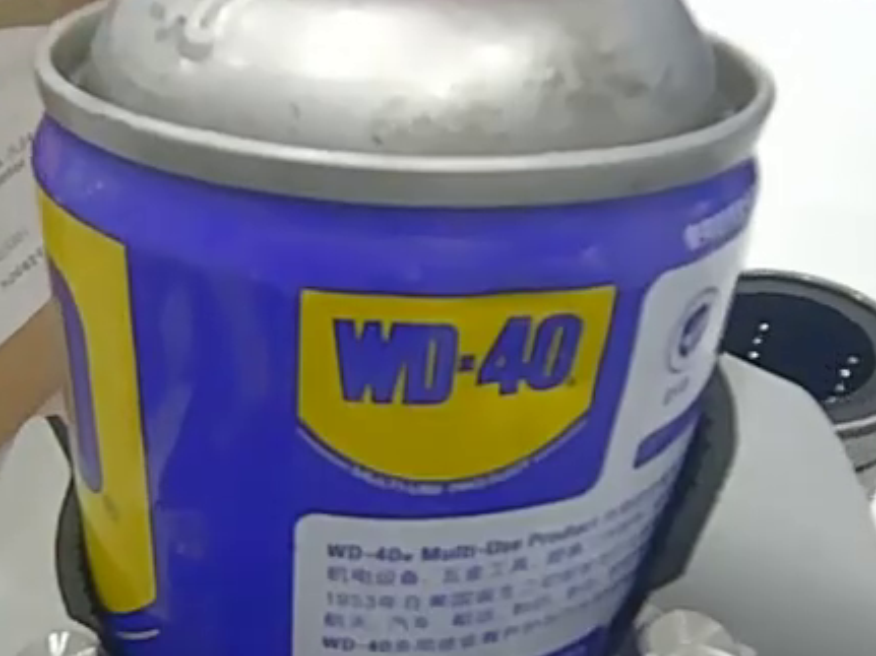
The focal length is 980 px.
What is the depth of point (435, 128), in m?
0.06
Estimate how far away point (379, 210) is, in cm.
6.4
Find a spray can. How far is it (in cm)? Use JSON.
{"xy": [399, 185], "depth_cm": 6.3}
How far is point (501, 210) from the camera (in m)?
0.07
